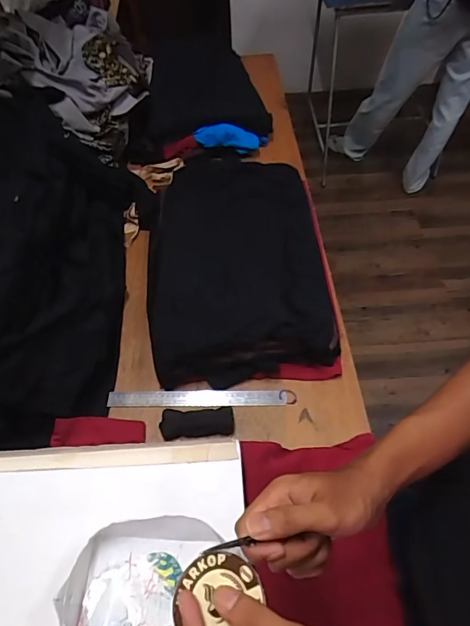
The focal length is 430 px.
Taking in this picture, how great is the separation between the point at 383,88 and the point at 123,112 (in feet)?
4.78

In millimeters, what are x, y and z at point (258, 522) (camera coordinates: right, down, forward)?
(18, 159, 321)

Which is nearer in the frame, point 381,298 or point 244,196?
point 244,196

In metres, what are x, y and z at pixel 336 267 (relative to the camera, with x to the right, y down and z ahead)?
(0.470, -0.212, 1.964)

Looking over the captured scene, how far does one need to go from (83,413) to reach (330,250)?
1.55 metres

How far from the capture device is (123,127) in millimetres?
1100

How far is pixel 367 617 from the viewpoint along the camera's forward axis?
0.61 metres

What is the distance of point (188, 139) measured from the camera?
1119mm

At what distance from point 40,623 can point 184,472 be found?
0.21 meters

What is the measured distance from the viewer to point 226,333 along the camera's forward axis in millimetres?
734

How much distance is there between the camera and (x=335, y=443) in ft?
2.42

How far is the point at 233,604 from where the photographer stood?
0.936 ft

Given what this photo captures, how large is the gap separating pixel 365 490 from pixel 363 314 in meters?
1.54

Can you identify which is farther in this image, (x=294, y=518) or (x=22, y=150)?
(x=22, y=150)

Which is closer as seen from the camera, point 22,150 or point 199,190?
point 22,150

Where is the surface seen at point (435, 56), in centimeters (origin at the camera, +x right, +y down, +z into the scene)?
(85.4, -109.5, 181.5)

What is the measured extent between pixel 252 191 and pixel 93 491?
724 mm

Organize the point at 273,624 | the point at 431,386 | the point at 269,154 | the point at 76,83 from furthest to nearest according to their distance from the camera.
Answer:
1. the point at 431,386
2. the point at 269,154
3. the point at 76,83
4. the point at 273,624

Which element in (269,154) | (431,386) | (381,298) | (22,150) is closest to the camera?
(22,150)

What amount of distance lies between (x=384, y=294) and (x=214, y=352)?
4.414 feet

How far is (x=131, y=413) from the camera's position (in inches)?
30.38

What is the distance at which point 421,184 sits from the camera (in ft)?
7.45

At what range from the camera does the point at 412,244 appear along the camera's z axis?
6.781ft
